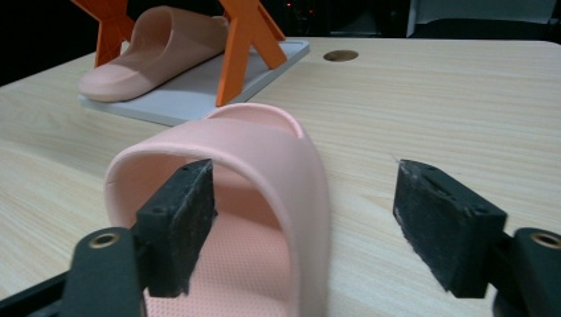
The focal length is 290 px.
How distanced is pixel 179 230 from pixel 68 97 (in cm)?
47.0

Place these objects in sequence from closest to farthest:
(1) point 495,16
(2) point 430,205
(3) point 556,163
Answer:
(2) point 430,205
(3) point 556,163
(1) point 495,16

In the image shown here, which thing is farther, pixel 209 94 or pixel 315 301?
pixel 209 94

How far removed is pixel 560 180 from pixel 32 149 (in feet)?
1.51

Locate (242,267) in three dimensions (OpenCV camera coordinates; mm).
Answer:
(-21, 62, 162)

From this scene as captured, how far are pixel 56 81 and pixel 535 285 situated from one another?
0.64m

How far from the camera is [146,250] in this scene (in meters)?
0.07

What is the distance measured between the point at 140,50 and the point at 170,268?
0.43 m

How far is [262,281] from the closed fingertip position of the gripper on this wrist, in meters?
0.07

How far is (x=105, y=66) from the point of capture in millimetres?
364

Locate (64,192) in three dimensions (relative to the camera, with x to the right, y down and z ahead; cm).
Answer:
(-18.1, 2.9, 23.9)

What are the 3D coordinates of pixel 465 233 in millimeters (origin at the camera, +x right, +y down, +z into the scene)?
(42, 17, 65)

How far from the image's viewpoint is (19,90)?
0.48m

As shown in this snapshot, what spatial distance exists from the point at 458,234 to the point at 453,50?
0.38m

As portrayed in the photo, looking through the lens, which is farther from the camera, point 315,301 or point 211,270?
point 211,270

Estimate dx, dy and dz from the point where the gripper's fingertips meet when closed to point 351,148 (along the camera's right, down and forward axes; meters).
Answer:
(0.049, -0.014, 0.122)

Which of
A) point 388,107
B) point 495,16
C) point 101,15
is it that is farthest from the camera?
point 495,16

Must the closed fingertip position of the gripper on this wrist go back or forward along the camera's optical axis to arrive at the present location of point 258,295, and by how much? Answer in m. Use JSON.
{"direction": "forward", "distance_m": 0.035}

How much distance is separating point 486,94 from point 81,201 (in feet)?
1.22

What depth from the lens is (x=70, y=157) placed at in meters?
0.28

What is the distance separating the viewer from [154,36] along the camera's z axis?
1.377 ft

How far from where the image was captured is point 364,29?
2140 mm

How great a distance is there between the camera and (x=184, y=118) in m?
0.29

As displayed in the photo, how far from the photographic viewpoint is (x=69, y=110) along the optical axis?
1.244 ft

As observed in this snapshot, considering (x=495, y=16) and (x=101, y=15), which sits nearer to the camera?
(x=101, y=15)

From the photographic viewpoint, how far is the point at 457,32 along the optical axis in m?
0.98

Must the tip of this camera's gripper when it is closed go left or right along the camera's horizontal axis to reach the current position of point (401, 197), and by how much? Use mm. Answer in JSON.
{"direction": "right", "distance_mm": 31}
